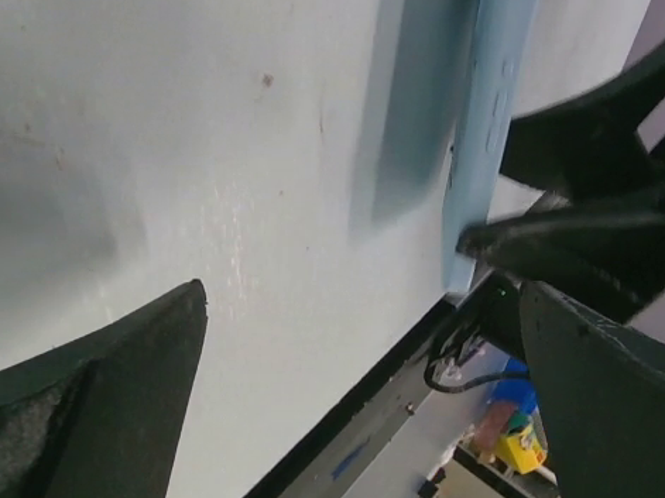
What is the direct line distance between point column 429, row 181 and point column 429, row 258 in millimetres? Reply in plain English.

A straight line from point column 429, row 181 to point column 429, row 258 would be 81 millimeters long.

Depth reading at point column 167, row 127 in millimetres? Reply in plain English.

In camera coordinates, point column 167, row 127 has a depth of 144 millimeters.

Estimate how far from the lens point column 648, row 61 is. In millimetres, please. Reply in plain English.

The camera sees point column 648, row 61 at a depth of 252 millimeters.

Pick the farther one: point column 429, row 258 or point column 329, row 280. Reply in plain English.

Between point column 429, row 258 and point column 329, row 280, the more distant from the lens is point column 429, row 258.

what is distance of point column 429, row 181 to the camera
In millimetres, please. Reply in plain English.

From the viewpoint of this photo, point column 429, row 181 is 304 millimeters away.

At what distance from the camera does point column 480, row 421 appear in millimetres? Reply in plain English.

Seen from the camera, point column 480, row 421 lies at a depth of 1018 millimeters.

